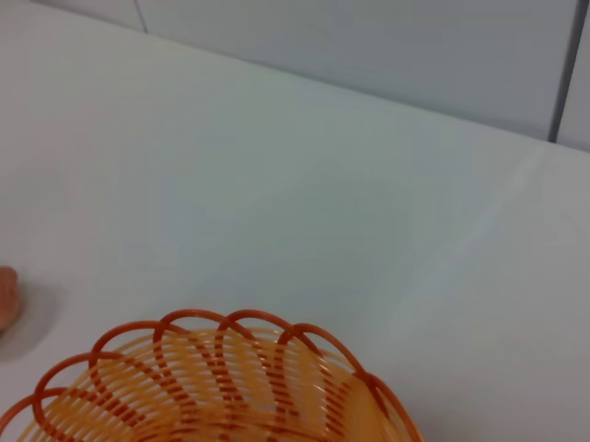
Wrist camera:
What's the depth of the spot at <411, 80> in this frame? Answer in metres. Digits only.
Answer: 0.422
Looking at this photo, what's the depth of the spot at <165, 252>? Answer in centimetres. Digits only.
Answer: 37.1
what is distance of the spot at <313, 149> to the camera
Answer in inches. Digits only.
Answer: 16.6
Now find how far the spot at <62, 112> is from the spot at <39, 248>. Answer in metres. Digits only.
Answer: 0.174
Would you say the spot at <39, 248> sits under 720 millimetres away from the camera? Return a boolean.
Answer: true
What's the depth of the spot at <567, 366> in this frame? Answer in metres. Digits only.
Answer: 0.275
